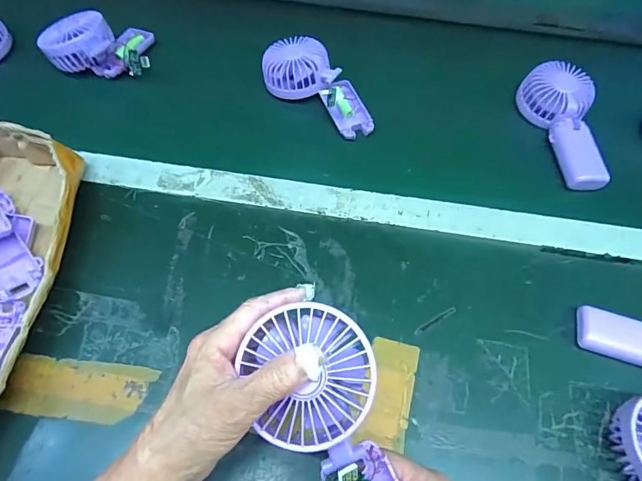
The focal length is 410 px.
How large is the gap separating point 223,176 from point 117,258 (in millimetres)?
145

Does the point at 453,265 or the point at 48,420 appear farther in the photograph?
the point at 453,265

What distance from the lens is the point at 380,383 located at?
37.8 centimetres

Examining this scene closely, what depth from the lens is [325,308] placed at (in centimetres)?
25.9

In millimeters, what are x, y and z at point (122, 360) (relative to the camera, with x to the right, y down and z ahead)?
(-181, 110, 378)

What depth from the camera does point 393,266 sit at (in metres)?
0.441

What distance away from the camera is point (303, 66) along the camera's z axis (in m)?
0.527

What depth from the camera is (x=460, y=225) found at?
0.461 meters

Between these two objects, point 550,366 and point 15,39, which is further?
point 15,39

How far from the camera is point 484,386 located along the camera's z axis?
14.98 inches

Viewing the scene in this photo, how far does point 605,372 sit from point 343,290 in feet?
0.852

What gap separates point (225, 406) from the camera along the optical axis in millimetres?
229

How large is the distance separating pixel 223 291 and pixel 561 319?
343 millimetres

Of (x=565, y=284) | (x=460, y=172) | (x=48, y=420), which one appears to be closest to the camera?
(x=48, y=420)

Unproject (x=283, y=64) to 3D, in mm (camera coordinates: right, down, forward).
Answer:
(-48, -226, 531)

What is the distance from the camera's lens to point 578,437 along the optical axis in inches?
14.20

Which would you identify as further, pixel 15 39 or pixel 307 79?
pixel 15 39

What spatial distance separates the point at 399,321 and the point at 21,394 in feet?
1.140

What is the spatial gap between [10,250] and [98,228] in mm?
80

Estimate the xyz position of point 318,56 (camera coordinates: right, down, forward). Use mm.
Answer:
(-4, -237, 535)

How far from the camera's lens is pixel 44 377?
1.207ft

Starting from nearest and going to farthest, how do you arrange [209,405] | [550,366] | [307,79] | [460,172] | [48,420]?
[209,405] < [48,420] < [550,366] < [307,79] < [460,172]

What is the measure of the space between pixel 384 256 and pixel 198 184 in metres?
0.226
